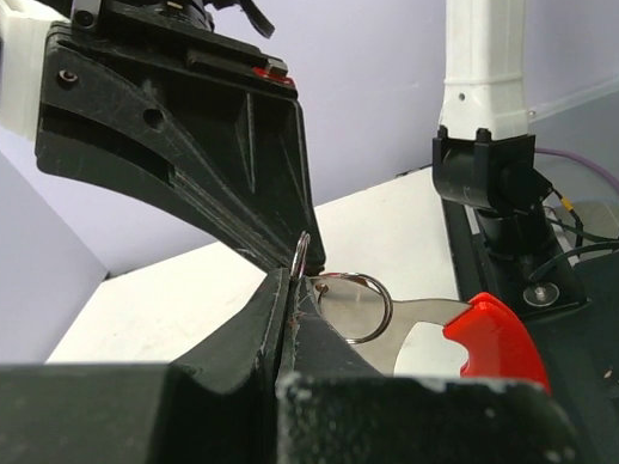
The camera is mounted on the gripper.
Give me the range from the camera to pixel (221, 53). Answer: approximately 19.3 cm
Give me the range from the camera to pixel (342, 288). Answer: approximately 15.0 cm
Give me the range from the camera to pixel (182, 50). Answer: approximately 18.5 cm
